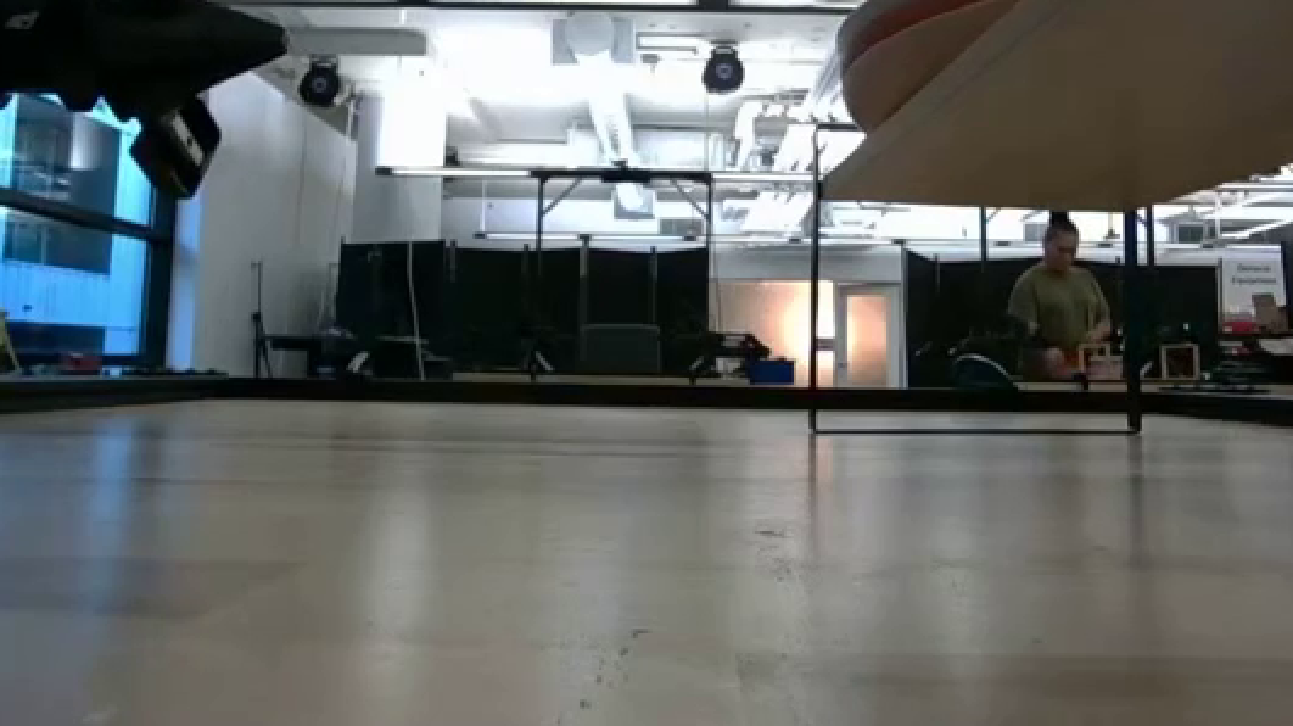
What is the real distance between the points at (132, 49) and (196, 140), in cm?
11.2
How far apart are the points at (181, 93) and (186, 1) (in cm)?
4.3
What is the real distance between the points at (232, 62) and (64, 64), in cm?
7.4
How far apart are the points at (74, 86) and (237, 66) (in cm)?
7.6
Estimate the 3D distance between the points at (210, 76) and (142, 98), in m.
0.033
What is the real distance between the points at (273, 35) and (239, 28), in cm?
1.5
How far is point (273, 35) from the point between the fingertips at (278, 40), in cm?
0.5
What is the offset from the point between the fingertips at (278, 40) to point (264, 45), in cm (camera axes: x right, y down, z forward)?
-0.4, 0.4, -0.6
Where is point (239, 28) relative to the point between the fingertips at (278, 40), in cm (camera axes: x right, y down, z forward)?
-1.4, -0.3, -0.9
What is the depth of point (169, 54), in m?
0.369
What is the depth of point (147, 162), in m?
0.413
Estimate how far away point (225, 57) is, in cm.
38.1
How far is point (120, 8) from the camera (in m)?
0.365
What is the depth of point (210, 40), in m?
0.370
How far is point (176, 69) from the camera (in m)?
0.380
